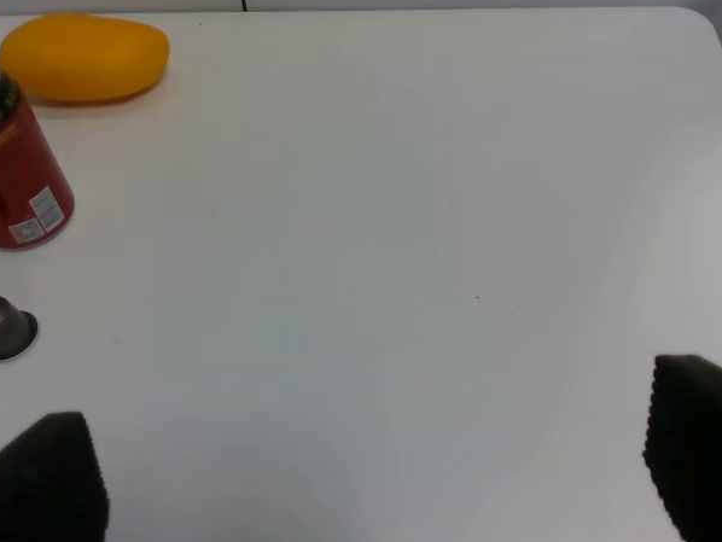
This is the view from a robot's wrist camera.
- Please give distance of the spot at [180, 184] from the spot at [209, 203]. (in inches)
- 1.1 inches
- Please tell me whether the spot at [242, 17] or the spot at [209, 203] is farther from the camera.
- the spot at [242, 17]
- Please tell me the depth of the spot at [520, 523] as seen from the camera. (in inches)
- 14.4 inches
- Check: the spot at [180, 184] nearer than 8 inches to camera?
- nope
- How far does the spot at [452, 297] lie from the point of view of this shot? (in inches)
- 17.9 inches
